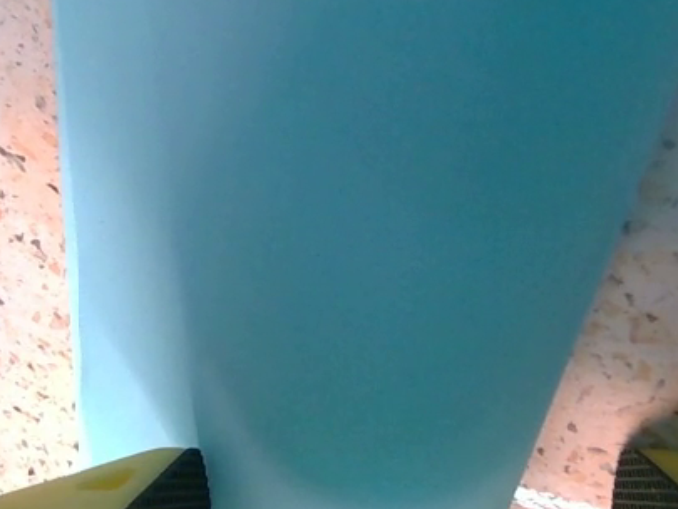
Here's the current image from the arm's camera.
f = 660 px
Query: What distance is there between the spot at pixel (270, 272) and the spot at pixel (665, 499)?
A) 13.6 cm
B) 3.8 cm
C) 5.8 cm
D) 8.9 cm
Result: C
Query: Check: the sheet seen at (369, 163) nearer than 20 cm to camera?
A) No
B) Yes
Result: B
Query: what's the real distance the sheet seen at (369, 163) to the spot at pixel (154, 4)
A) 5.5 cm
B) 2.1 cm
C) 3.4 cm
D) 1.3 cm
Result: C
Query: Distance of the spot at pixel (272, 243) from the lens?
A) 5.8 cm
B) 9.1 cm
Result: B
